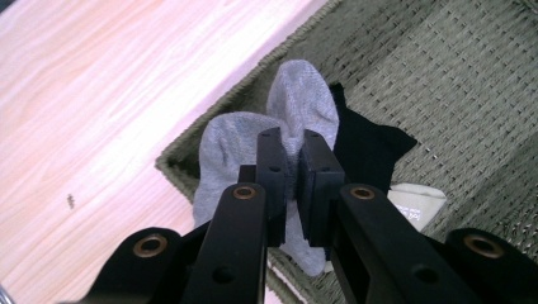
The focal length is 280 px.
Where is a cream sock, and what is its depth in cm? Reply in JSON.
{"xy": [415, 203], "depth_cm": 27.1}
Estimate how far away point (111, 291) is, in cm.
4.9
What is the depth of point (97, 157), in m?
0.30
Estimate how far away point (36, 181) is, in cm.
29.9
